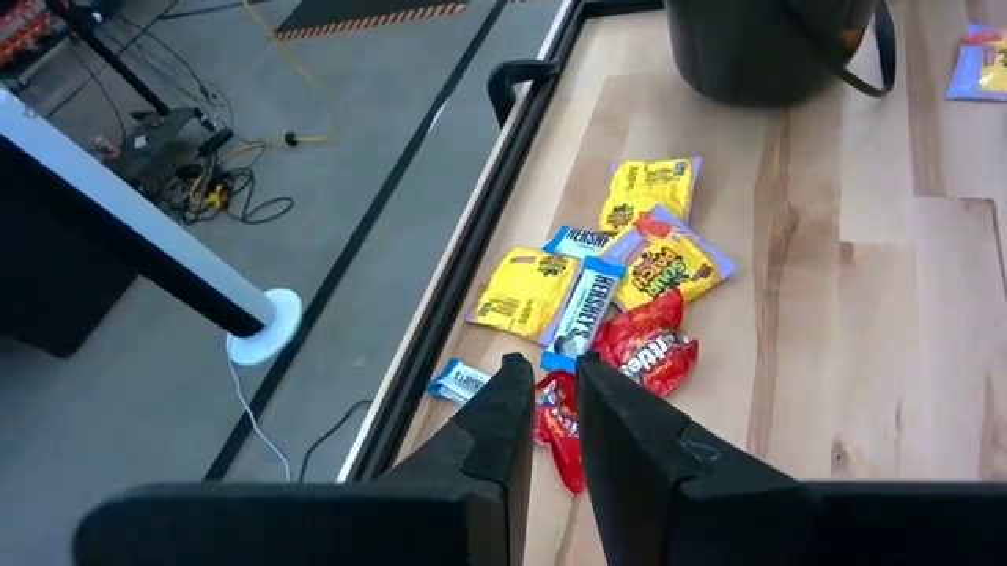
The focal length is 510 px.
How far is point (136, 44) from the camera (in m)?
3.591
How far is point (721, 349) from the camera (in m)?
0.341
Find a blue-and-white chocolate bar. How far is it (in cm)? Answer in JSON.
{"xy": [571, 340], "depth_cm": 36.9}
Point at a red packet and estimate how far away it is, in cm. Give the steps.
Location: (557, 433)
Opposite edges: (550, 373), (561, 481)
Span in pixels = √((561 - 550)² + (481 - 373)²) = 109 px
Physical span ≈ 6.7 cm
Depth = focal length · physical span / span in pixels = 510 · 6.7 / 109 = 31.3 cm
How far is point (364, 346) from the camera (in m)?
1.556
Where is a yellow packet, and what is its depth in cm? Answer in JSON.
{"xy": [520, 307], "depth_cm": 40.1}
